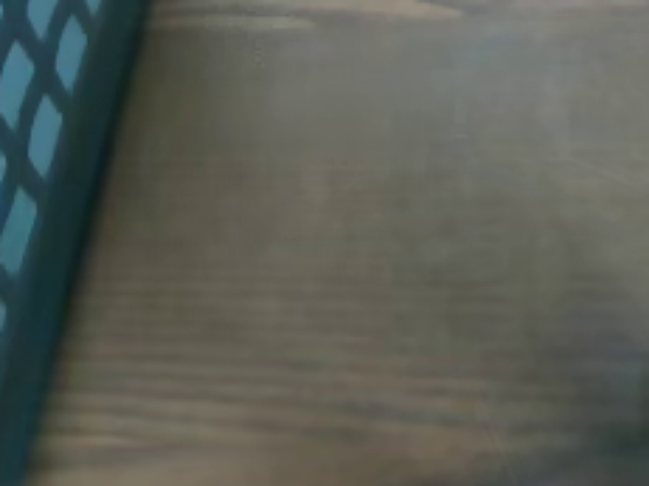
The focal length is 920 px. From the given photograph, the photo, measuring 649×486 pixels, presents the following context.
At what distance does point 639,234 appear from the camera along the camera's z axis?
0.293m

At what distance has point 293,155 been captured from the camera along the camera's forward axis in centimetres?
34.7

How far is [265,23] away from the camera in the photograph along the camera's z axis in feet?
1.282

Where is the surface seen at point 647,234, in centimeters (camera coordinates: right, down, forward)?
(10.7, -0.3, 29.2)

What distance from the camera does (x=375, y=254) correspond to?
31.4 centimetres

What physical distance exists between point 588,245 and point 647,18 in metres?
0.108

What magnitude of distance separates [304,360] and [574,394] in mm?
87

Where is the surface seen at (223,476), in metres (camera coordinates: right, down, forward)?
(-0.030, 0.071, 0.283)

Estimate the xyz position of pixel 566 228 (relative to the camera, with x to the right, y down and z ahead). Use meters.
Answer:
(0.082, -0.005, 0.301)

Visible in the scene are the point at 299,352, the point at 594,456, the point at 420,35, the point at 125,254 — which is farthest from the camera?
the point at 420,35

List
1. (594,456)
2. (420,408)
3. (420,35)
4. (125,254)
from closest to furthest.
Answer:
(594,456), (420,408), (125,254), (420,35)

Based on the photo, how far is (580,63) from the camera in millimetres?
340

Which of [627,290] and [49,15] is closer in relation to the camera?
[627,290]

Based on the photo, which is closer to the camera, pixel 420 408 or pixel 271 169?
pixel 420 408

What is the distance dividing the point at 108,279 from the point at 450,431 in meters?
0.135

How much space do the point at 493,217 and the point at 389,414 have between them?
0.078 meters

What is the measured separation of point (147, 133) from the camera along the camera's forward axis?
0.370 m

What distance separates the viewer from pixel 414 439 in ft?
0.896

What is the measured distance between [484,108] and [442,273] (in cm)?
7.3

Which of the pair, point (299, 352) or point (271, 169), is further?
point (271, 169)

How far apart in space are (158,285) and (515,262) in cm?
12.3

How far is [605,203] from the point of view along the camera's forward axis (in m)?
0.302

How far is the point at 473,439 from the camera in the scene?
26.8 cm
